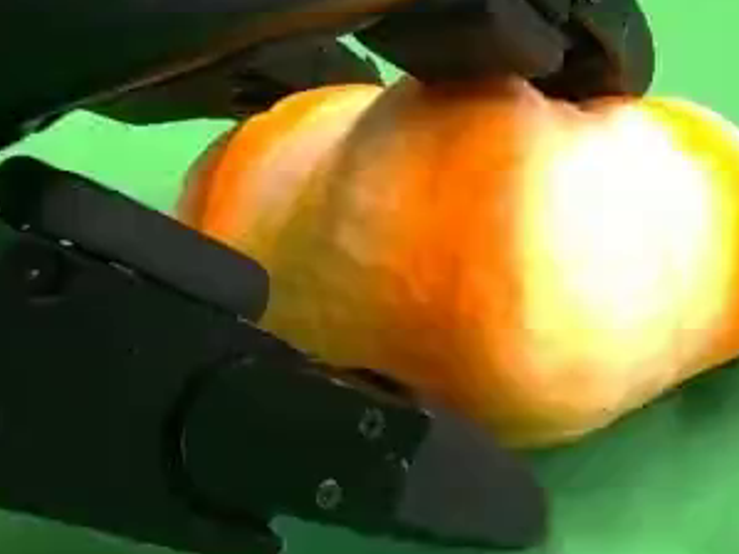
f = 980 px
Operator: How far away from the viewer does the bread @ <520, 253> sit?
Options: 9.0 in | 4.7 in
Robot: 4.7 in
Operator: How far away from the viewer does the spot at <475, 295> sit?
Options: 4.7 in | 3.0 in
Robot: 4.7 in
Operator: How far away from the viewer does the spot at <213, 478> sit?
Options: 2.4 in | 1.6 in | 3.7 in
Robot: 3.7 in
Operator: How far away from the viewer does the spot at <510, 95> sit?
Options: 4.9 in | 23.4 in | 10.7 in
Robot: 4.9 in
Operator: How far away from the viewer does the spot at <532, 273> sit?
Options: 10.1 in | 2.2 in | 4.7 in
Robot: 4.7 in
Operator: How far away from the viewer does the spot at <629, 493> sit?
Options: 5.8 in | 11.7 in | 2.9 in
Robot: 5.8 in
